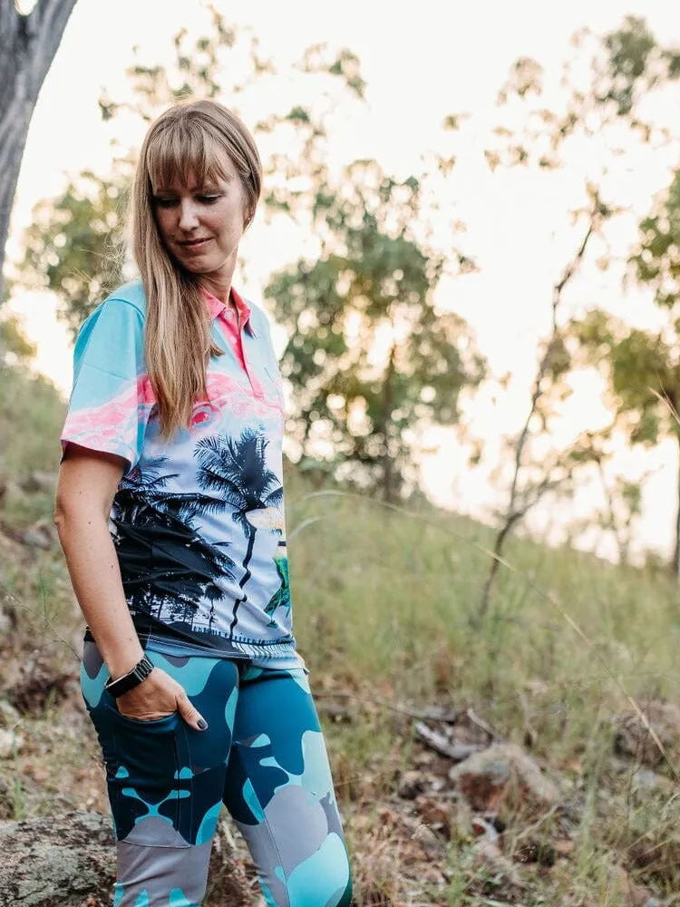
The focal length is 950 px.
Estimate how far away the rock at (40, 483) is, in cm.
699.6
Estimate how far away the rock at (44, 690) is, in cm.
403.5
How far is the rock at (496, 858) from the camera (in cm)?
305.3
